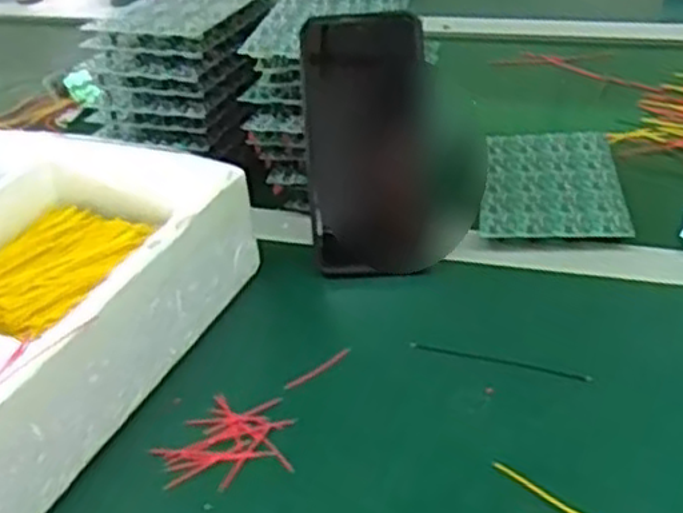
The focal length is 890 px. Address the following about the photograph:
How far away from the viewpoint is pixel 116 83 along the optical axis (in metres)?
0.692

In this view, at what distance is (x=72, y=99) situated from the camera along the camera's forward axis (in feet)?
2.944

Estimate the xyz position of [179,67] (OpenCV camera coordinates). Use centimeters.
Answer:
(-11.9, -14.0, 66.8)

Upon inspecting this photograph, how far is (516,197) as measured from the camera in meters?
0.646

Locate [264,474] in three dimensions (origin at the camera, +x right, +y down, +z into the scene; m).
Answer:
(-0.039, 0.112, 0.465)

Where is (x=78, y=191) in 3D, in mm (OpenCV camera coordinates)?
(-184, -45, 639)

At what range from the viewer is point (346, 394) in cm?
50.5

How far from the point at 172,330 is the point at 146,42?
0.829 feet

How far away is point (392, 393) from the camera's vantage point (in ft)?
1.641

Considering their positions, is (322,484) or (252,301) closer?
(322,484)

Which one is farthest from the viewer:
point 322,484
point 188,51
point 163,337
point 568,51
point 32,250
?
point 568,51

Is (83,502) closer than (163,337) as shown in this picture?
Yes

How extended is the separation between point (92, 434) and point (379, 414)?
0.152 metres

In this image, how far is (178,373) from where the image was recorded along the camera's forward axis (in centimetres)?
54.1

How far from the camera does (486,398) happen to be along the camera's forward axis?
0.493 metres

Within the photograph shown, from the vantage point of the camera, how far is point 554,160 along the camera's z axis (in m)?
0.697

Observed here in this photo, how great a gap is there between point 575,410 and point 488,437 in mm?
53

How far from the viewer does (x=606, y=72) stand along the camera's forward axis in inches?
34.07

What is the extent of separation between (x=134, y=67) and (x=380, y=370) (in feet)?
1.047

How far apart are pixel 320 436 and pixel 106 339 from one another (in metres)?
0.124

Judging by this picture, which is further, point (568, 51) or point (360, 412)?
point (568, 51)

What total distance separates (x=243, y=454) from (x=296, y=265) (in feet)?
0.581

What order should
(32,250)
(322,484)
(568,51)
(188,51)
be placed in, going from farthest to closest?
(568,51) > (188,51) > (32,250) > (322,484)
